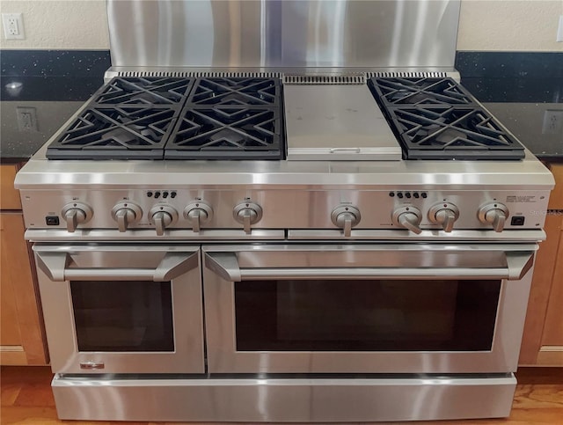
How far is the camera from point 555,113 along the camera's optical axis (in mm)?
1877

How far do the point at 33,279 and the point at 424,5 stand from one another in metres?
1.44

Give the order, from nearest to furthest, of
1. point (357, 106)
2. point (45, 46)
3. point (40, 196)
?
point (40, 196), point (357, 106), point (45, 46)

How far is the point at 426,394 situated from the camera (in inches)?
67.7

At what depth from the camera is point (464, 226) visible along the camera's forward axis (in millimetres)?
1504

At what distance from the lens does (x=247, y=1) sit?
2002 mm

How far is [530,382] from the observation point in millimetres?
1992

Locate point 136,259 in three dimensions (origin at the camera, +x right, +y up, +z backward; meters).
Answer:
(-0.35, -0.11, -1.53)

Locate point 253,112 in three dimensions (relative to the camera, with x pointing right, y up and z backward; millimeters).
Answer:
(-75, 270, -1713)

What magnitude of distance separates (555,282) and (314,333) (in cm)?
68

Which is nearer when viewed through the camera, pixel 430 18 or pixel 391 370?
pixel 391 370

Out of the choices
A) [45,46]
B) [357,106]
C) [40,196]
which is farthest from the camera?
[45,46]

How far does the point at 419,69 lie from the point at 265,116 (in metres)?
0.66

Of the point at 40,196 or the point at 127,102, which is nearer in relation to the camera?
the point at 40,196

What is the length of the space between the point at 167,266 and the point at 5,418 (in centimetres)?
80

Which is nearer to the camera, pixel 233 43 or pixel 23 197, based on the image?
pixel 23 197

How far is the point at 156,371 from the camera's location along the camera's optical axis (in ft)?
5.55

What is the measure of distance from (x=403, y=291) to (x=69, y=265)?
82cm

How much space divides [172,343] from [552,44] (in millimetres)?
1554

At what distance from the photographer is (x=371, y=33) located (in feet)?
6.73

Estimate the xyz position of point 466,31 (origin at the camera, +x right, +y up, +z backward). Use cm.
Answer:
(61, 60, -209)

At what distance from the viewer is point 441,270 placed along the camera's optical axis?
5.02ft

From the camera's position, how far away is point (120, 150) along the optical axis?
149cm
